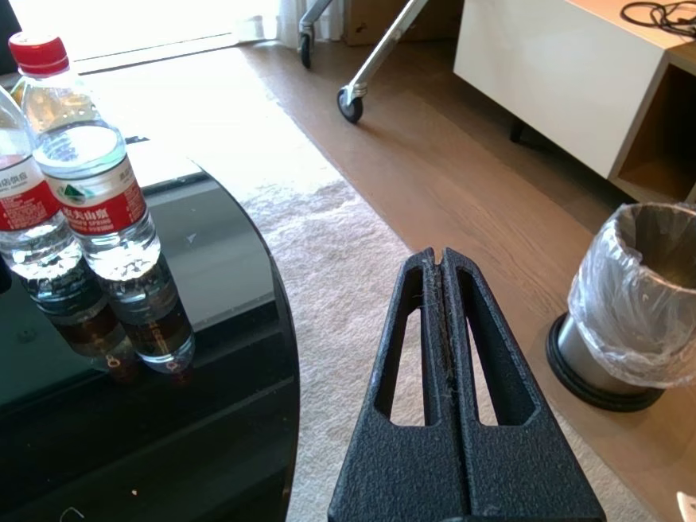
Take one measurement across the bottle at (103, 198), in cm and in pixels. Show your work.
Physical span ≈ 5.6 cm
Edges: (67, 217), (136, 183)
Apparent span = √((136 − 67)² + (217 − 183)²) = 77 px
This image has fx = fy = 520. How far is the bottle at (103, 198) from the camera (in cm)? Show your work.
Depth = focal length × physical span ÷ apparent span = 520 × 5.6 ÷ 77 = 37.8 cm
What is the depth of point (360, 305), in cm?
103.9
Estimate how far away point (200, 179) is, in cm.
56.4
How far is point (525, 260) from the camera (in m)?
1.168
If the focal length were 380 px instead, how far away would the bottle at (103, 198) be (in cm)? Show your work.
Depth = focal length × physical span ÷ apparent span = 380 × 5.6 ÷ 77 = 27.6 cm
